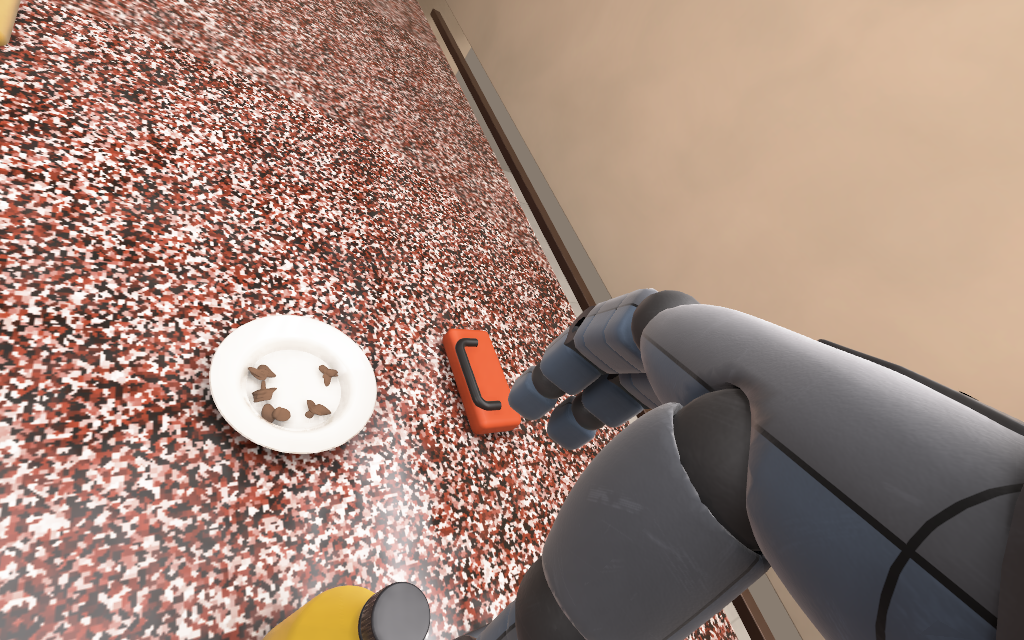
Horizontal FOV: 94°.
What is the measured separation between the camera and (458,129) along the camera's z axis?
103.2 cm

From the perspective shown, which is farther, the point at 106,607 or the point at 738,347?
the point at 106,607

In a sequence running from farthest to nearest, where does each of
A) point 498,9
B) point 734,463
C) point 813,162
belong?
point 498,9
point 813,162
point 734,463

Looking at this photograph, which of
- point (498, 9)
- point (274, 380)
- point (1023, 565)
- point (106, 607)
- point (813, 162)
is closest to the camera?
point (1023, 565)

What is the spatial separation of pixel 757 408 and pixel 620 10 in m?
1.25

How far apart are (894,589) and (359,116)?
36.50 inches

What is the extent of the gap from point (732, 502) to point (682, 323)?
39mm

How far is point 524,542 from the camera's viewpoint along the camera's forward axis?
515mm

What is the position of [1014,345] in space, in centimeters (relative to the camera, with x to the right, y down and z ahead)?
(60.9, 3.1, 57.9)

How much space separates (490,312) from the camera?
0.72m

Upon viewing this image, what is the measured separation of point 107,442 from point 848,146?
37.73 inches

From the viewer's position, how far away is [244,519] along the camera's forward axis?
0.38 metres

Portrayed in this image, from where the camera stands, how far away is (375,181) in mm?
748

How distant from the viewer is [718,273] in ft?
2.83

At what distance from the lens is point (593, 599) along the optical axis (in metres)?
0.07

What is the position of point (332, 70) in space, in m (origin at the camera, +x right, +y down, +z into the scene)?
(-0.328, -0.456, 0.874)

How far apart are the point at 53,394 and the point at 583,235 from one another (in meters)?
0.94

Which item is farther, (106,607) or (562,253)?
(562,253)

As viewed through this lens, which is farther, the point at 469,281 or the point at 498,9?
the point at 498,9

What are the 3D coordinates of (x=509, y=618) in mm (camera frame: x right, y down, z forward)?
(0, 54, 86)

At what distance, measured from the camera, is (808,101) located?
76.8 cm

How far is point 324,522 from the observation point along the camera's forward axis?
1.353 feet

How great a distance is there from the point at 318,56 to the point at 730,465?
102.8cm
